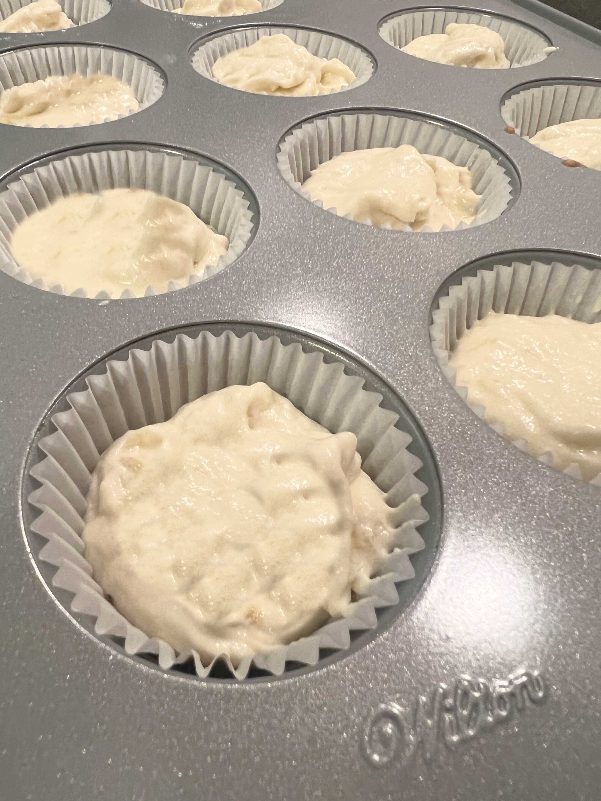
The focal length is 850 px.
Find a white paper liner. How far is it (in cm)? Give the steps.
Position in the image: (161, 401)
Opposite edges: (39, 462), (424, 485)
Size in pixels = √((424 - 39)² + (485 - 462)²) = 386 px
True size ≈ 7.1 cm
Depth = focal length × true size / size in pixels = 850 × 7.1 / 386 = 15.6 cm
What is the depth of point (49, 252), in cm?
20.0
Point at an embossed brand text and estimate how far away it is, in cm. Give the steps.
Position in the image: (446, 717)
Opposite edges: (363, 746), (544, 683)
Size in pixels = √((544 - 363)² + (746 - 683)²) = 192 px
True size ≈ 2.7 cm
Depth = focal length × true size / size in pixels = 850 × 2.7 / 192 = 12.0 cm
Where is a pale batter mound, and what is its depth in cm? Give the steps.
Position in the image: (233, 525)
Opposite edges: (84, 537), (389, 510)
Size in pixels = √((389 - 84)² + (537 - 510)²) = 306 px
True size ≈ 5.2 cm
Depth = focal length × true size / size in pixels = 850 × 5.2 / 306 = 14.4 cm
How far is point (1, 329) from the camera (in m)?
0.161
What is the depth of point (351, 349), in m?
0.164
